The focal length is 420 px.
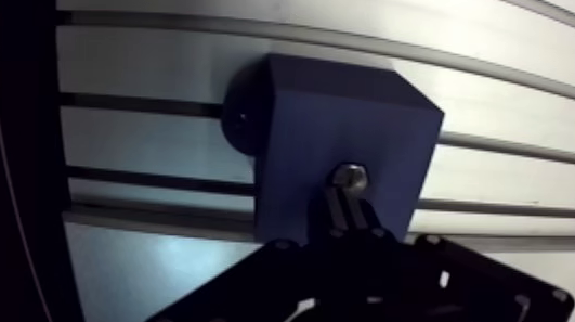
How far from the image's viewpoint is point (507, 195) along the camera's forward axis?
281mm

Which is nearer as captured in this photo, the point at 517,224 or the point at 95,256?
the point at 95,256

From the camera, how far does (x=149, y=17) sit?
21.3cm

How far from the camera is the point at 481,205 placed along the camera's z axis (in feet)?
0.957

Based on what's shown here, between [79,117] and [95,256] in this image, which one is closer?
[79,117]

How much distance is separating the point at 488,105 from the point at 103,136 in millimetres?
245

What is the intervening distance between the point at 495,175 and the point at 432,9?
129 millimetres

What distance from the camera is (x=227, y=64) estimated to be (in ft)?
0.738

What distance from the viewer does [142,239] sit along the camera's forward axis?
25.8cm

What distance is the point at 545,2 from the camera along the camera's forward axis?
218 mm

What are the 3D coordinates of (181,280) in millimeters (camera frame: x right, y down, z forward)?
(-74, 83, 276)

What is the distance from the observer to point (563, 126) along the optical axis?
258 mm

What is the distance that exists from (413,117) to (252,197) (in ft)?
0.416

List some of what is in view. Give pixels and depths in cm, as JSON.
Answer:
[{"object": "blue block", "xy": [323, 119], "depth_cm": 16.9}, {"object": "slotted aluminium table", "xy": [533, 152], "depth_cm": 27.3}]

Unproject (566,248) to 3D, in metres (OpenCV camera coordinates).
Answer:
(0.251, 0.077, 0.304)

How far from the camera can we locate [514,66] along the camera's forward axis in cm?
23.6

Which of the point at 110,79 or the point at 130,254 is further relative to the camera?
the point at 130,254

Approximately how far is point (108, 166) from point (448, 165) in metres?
0.222
